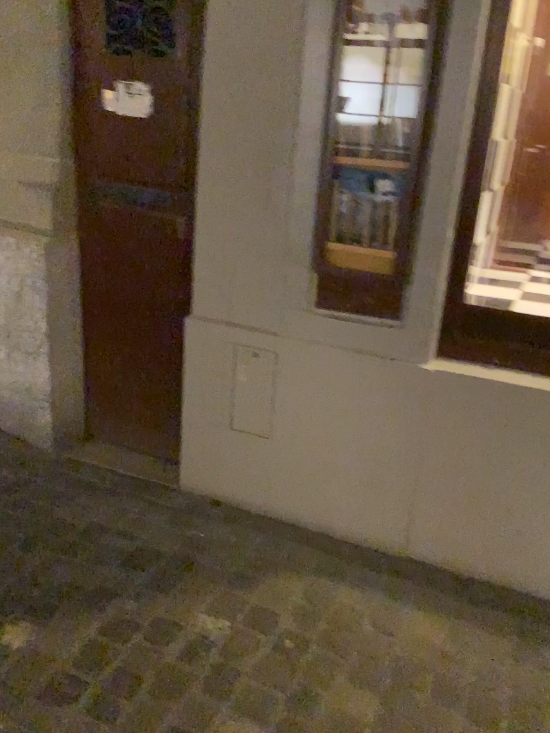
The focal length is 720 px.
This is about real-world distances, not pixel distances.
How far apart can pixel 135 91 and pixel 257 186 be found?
1.84 feet

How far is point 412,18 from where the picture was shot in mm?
1768

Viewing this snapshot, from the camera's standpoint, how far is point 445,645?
187 cm

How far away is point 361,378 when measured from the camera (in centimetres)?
210

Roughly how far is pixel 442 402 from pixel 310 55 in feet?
3.31

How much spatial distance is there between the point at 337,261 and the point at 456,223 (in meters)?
0.34

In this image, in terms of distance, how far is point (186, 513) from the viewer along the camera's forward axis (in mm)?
2353

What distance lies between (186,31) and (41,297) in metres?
1.01

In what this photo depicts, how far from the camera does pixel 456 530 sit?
213cm

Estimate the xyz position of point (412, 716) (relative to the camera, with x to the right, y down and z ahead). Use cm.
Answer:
(32, 81, 165)

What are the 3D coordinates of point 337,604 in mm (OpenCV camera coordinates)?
(176, 663, 1990)

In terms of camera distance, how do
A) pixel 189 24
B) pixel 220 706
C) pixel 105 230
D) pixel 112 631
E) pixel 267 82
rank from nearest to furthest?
pixel 220 706 → pixel 112 631 → pixel 267 82 → pixel 189 24 → pixel 105 230

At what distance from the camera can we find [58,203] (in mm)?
2446

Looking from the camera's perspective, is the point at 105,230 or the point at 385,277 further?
the point at 105,230

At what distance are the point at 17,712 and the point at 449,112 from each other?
68.5 inches

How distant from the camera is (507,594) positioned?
210 cm

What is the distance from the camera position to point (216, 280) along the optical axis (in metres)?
2.21

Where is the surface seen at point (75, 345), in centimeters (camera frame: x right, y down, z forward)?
(-74, -8, 267)

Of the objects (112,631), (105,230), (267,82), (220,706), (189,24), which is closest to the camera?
(220,706)

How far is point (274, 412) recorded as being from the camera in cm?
224

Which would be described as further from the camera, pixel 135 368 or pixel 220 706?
pixel 135 368

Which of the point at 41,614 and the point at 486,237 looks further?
the point at 486,237

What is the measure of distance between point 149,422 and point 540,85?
5.56ft
